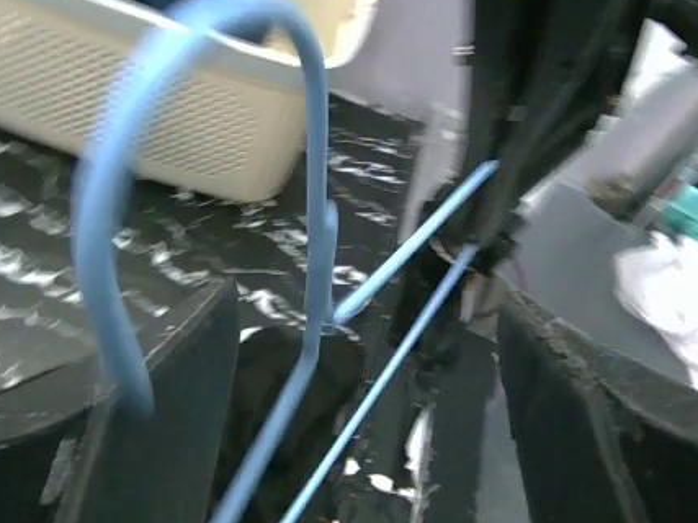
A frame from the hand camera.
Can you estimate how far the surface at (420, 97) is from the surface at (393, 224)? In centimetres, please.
24.0 cm

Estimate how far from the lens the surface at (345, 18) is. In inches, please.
25.4 in

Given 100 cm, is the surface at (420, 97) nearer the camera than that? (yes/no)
yes

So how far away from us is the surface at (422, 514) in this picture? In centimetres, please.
53.1 cm

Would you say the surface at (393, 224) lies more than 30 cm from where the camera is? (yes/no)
yes

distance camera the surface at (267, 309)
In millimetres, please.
594 mm

